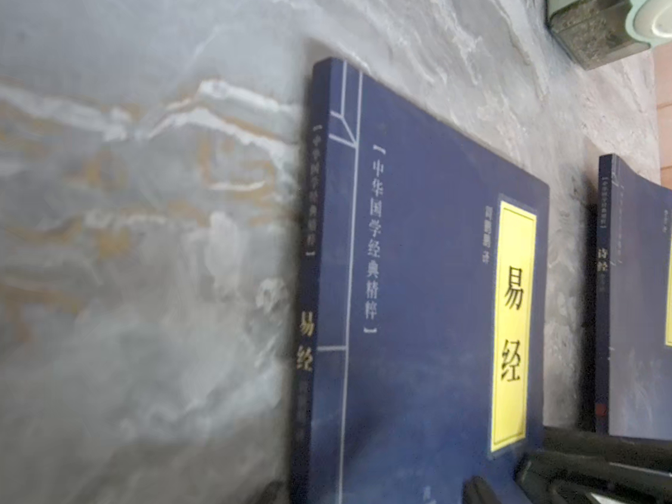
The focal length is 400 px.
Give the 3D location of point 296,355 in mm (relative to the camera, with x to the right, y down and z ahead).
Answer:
(-9, 24, 101)

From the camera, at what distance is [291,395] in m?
0.099

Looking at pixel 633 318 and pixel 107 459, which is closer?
pixel 107 459

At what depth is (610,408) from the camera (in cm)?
20.7

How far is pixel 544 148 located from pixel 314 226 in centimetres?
16.4

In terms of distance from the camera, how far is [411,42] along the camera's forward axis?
13.8 centimetres

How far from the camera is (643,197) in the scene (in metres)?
0.247

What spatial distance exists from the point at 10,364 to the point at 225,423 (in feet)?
0.127

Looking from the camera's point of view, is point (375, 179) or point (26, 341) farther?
point (375, 179)

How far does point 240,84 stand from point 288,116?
0.043 ft

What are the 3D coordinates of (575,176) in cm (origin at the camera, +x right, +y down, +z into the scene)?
(14.8, -4.3, 23.4)

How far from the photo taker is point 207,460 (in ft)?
0.282

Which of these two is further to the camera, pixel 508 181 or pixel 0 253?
pixel 508 181

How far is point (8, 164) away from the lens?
0.229ft

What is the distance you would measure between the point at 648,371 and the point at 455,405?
191 millimetres

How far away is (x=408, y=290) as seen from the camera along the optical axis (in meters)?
0.114

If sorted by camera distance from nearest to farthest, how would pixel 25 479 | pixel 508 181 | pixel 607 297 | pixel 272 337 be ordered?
pixel 25 479 < pixel 272 337 < pixel 508 181 < pixel 607 297

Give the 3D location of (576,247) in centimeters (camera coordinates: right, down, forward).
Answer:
(14.8, -0.2, 23.1)

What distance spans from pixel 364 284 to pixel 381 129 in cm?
4.1

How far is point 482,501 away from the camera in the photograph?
77mm

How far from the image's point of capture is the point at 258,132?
0.098 meters

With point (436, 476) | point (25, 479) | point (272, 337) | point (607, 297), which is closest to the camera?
point (25, 479)
